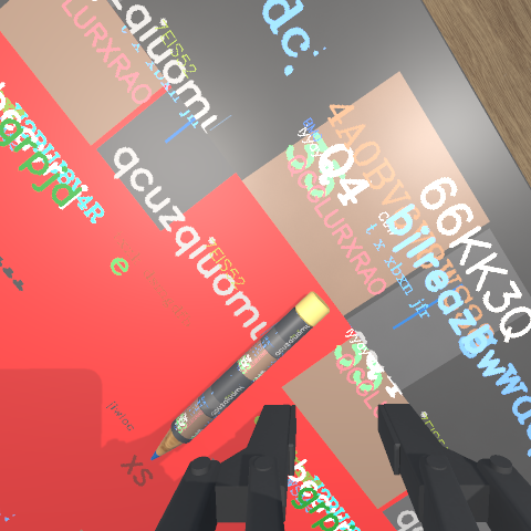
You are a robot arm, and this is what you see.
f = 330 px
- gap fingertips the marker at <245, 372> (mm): 81
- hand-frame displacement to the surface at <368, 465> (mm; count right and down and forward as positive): 28, 80, 84
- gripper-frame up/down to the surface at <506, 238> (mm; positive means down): -58
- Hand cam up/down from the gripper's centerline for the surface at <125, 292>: up
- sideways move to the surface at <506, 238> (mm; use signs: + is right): 103
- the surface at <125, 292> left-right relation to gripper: left
